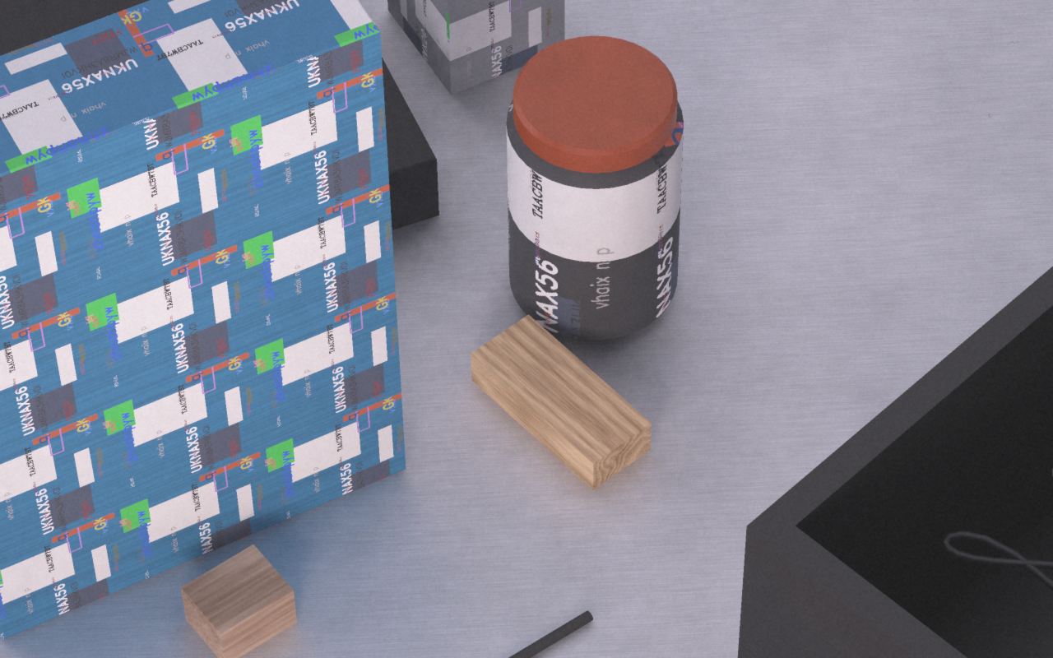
**Question:** For this image, determine the depth of point column 374, row 313. A rough figure will do.
**Answer:** 5 ft

**Question:** For this image, determine the depth of the jar at column 594, row 187. A rough figure will do.
**Answer:** 5 ft

**Question:** For this image, determine the depth of the block at column 239, row 604. A rough figure will do.
**Answer:** 5 ft

**Question:** For this image, determine the depth of point column 596, row 417. A rough figure will do.
**Answer:** 5 ft

**Question:** For this image, determine the depth of point column 203, row 220. A rough figure will do.
**Answer:** 5 ft

